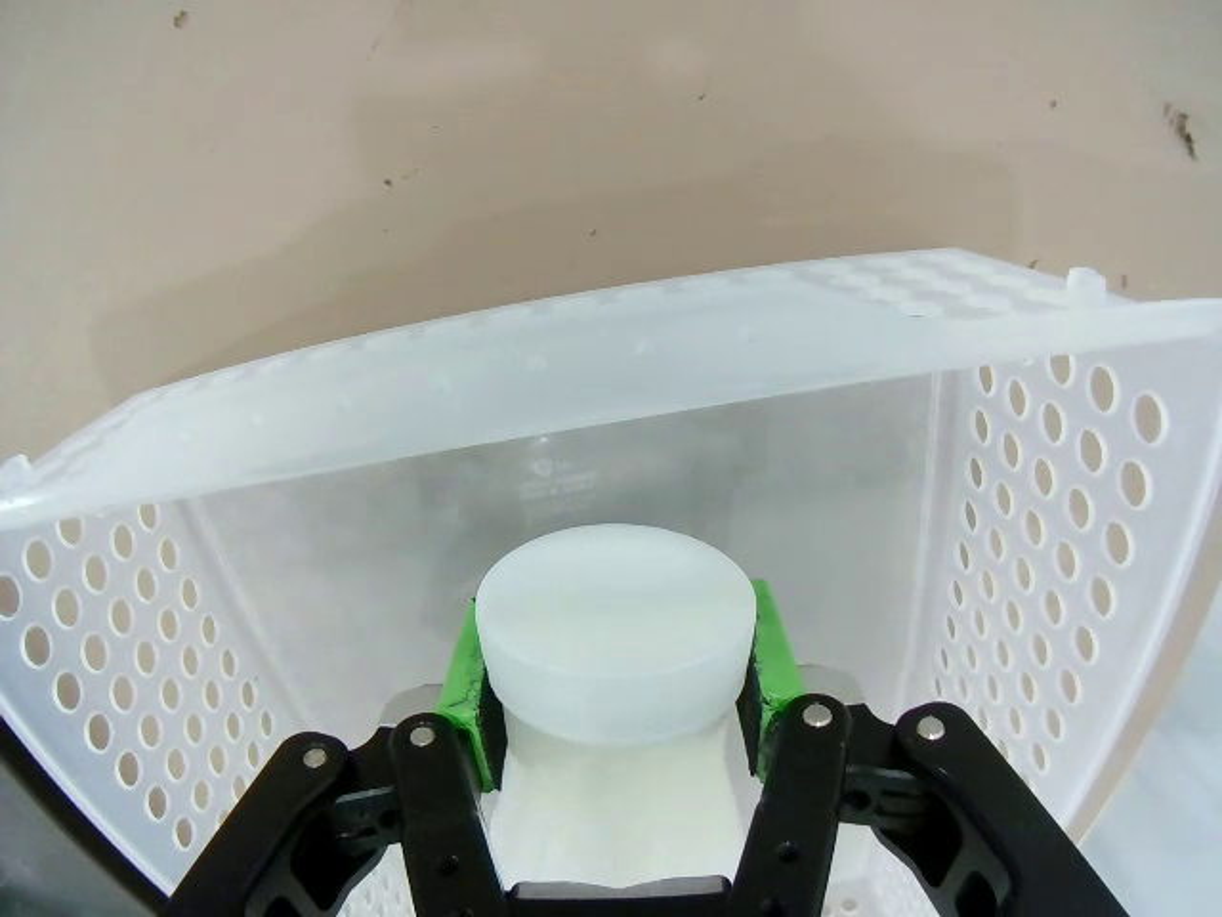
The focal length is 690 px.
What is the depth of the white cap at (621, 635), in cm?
12.2
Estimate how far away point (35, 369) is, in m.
0.13
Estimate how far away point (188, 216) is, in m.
0.12
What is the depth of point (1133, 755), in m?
0.26
